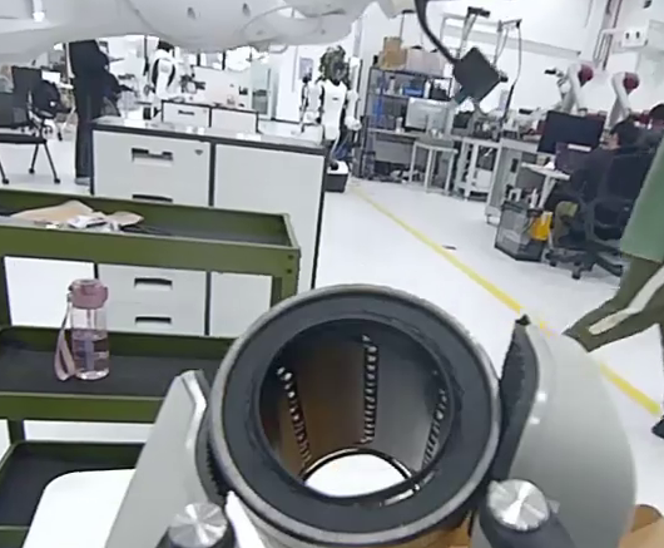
Comparing point (508, 263) with point (18, 307), the object at greater depth is point (508, 263).
Comparing point (33, 131) with point (470, 174), the object at greater depth is point (470, 174).
Comparing point (560, 57) with point (594, 157), the object at greater depth is point (560, 57).
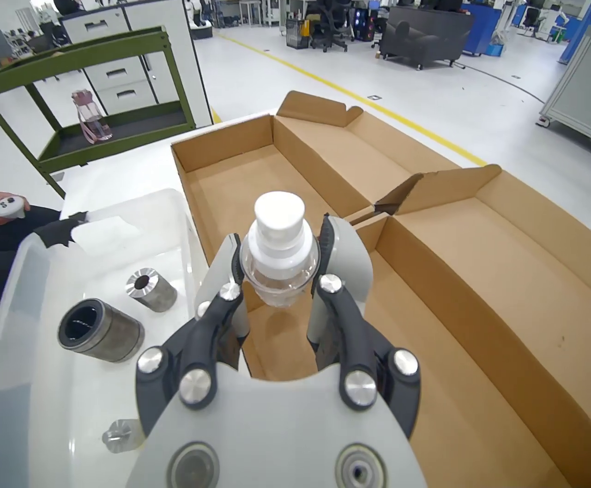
Comparing point (365, 37) with point (369, 85), the object at greater depth is point (365, 37).
Comparing point (465, 301) with point (442, 57), the object at greater depth is point (442, 57).
Comparing point (435, 176) with point (424, 86), the object at greater depth is point (424, 86).
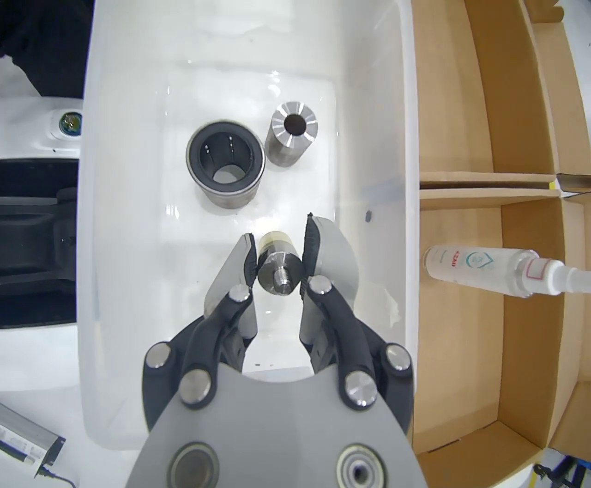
Comparing point (435, 266) with point (226, 303), the object at greater depth is point (435, 266).
Comparing point (125, 82) with point (163, 338), the object at greater depth is point (163, 338).
Comparing point (433, 205) with point (59, 147), the object at greater depth is point (59, 147).
